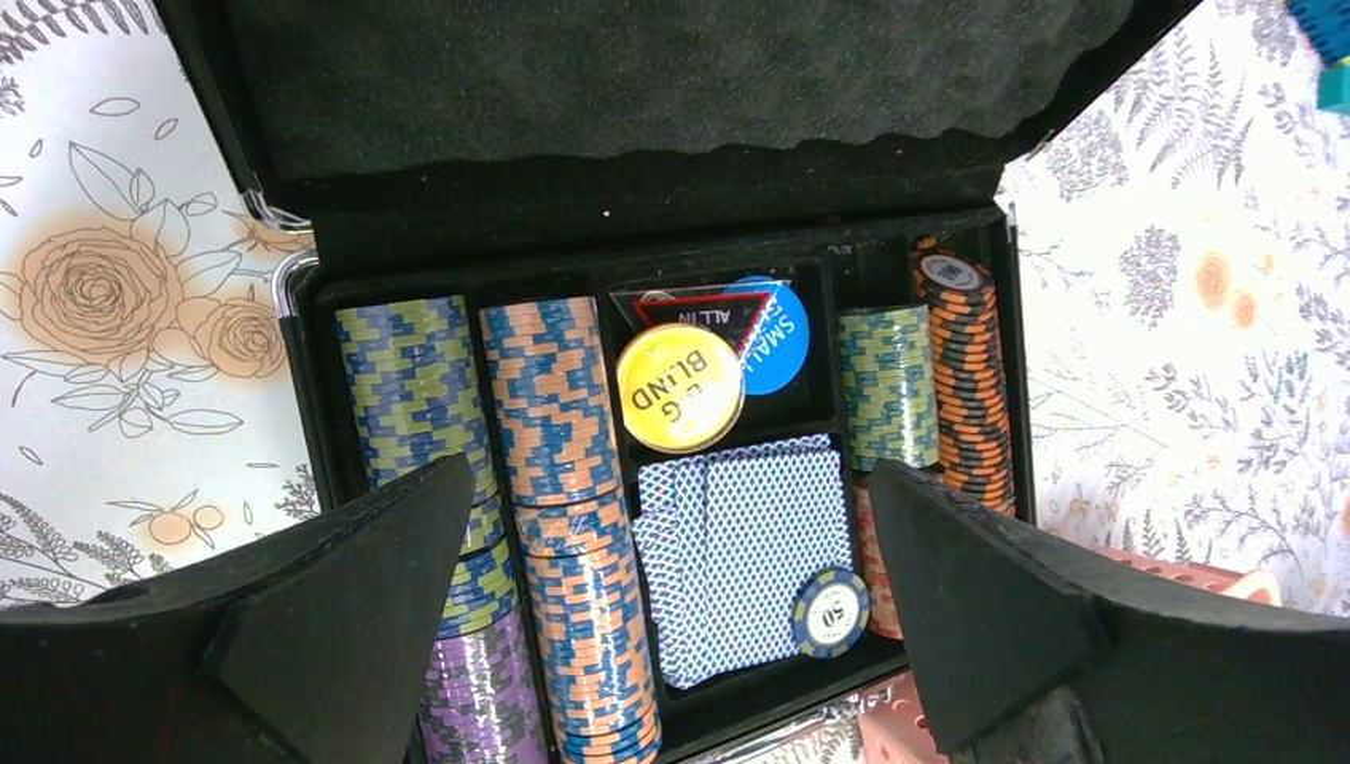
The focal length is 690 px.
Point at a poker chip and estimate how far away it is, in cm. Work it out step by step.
Position in the image: (831, 597)
Edge pixels: (831, 569), (831, 658)
Size in the image = 658 − 569 = 89 px
Real size ≈ 4.0 cm
Distance = focal length × real size / size in the image = 690 × 4.0 / 89 = 31.0 cm
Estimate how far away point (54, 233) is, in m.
0.20
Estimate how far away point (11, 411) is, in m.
0.20
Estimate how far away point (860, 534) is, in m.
0.30
